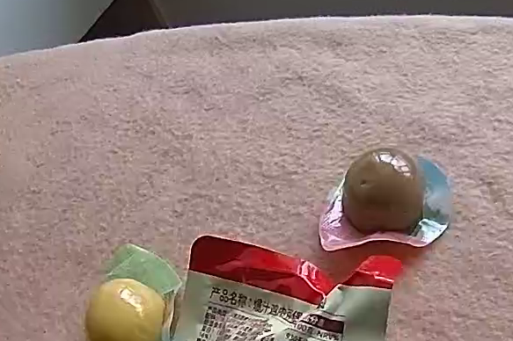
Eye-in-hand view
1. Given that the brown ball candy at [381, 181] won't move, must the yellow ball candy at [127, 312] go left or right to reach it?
Right
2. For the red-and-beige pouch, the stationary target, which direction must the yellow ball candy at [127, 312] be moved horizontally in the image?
Right
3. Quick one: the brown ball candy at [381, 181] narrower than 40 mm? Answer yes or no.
Yes
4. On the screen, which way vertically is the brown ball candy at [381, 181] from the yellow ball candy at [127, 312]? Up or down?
Up
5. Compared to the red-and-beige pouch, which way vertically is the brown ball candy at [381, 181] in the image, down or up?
Up
